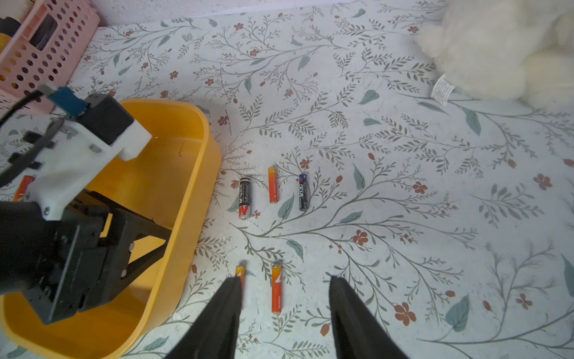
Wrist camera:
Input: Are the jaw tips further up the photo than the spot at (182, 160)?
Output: No.
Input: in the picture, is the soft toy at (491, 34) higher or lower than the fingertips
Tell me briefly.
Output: In the picture, the soft toy at (491, 34) appears higher than the fingertips.
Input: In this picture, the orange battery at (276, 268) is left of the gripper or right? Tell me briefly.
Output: That's left.
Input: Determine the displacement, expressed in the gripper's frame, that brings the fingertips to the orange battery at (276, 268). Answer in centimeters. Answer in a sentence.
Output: The gripper should go 1.1 cm left, 9.5 cm down and 9.2 cm forward.
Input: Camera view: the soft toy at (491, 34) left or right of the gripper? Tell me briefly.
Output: For the soft toy at (491, 34), it's right.
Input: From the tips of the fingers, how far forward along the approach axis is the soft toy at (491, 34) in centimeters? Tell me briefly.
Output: About 18.0 cm, forward only.
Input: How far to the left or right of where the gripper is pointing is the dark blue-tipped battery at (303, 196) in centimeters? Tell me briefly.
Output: Around 2.2 cm right.
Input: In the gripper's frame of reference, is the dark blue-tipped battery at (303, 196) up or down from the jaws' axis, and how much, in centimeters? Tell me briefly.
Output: The gripper should go 4.1 cm down.
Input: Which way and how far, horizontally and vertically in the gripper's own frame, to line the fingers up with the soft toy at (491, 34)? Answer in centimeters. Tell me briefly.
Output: It's 20.7 cm right and 11.7 cm up.
